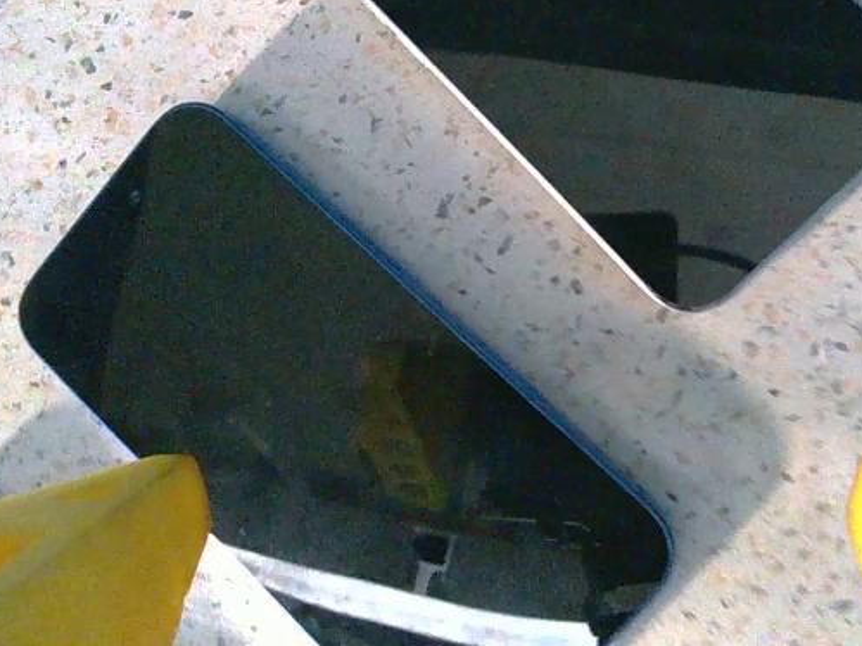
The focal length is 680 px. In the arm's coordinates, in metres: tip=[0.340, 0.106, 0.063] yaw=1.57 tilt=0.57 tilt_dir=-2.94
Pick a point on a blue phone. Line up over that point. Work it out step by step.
Blue phone: at (341, 387)
Where the gripper would land: (553, 428)
Gap right in the picture ≈ -0.046 m
Gap up in the picture ≈ 0.008 m
Picture right, in the arm's axes = (cos(yaw), sin(yaw)) = (cos(1.57), sin(1.57)) = (0.001, 1.000)
Picture up, in the arm's axes = (-sin(yaw), cos(yaw)) = (-1.000, 0.001)
Move = gap right × picture right + gap up × picture up = -0.046 × (0.001, 1.000) + 0.008 × (-1.000, 0.001) = (-0.008, -0.046) m
Target = tip + move = (0.340, 0.106) + (-0.008, -0.046) = (0.332, 0.060) m
Length of the move = √((-0.008)² + (-0.046)²) = 0.047 m
Lined up before moving (within 0.02 m)? 0.047 ≥ 0.02, so no
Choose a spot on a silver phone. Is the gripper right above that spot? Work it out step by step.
Silver phone: at (602, 7)
Where the gripper would land: (553, 428)
Gap right in the picture ≈ 0.012 m
Gap up in the picture ≈ 0.086 m
Picture right, in the arm's axes = (cos(yaw), sin(yaw)) = (cos(1.57), sin(1.57)) = (0.001, 1.000)
Picture up, in the arm's axes = (-sin(yaw), cos(yaw)) = (-1.000, 0.001)
Move = gap right × picture right + gap up × picture up = 0.012 × (0.001, 1.000) + 0.086 × (-1.000, 0.001) = (-0.086, 0.012) m
Target = tip + move = (0.340, 0.106) + (-0.086, 0.012) = (0.254, 0.118) m
Length of the move = √((-0.086)² + 0.012²) = 0.087 m
Lined up (within 0.02 m)? 0.087 ≥ 0.02, so no
